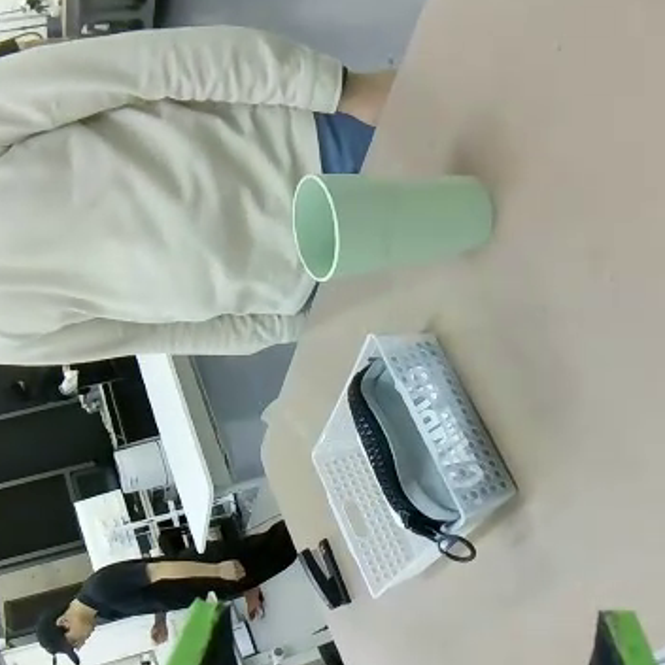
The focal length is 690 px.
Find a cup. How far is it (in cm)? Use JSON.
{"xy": [392, 227], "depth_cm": 48.6}
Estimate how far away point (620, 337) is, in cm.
46.5
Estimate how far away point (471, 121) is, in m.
0.546
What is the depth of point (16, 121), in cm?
65.6
